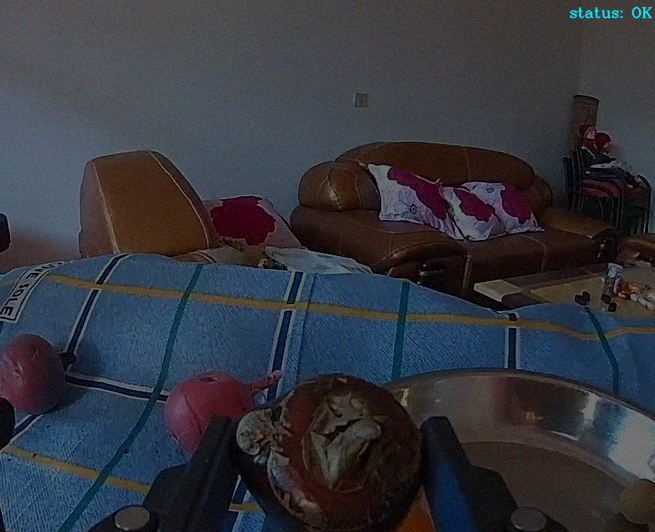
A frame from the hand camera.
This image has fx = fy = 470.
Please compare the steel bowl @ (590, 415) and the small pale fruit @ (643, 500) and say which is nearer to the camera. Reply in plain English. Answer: The small pale fruit, by the look of it.
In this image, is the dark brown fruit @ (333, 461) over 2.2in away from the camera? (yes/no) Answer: Yes
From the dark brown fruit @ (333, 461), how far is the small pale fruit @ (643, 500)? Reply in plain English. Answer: Best guess: 8.1in.
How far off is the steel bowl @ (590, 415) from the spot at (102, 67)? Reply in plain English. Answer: Close to 96.4in.
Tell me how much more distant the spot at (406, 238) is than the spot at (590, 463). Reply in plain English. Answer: 74.2in behind.
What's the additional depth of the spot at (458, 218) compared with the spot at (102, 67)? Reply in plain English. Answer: That's about 17.5in.
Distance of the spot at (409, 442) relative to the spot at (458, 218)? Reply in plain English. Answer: It's about 97.7in.
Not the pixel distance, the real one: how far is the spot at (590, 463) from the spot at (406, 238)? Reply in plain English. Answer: My estimate is 75.2in.
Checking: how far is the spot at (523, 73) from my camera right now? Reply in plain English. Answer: 137.1in, roughly.
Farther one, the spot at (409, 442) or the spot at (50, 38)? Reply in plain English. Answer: The spot at (50, 38) is further away.
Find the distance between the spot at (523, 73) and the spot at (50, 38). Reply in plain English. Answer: Somewhere around 135.3in.
